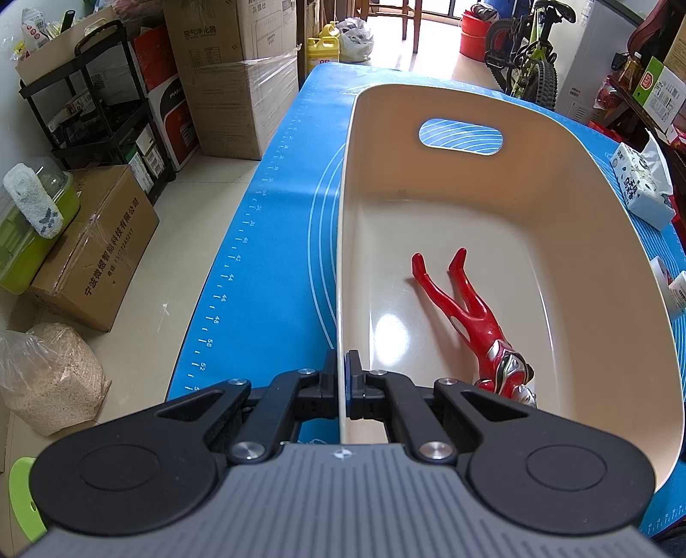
* **the point at (590,368) observed depth (centimeters):** 18.7
* **point-to-point distance the point at (212,216)–the point at (577,119) (centimeters):** 164.1
* **the point at (212,216) depth value (centimeters):** 88.0
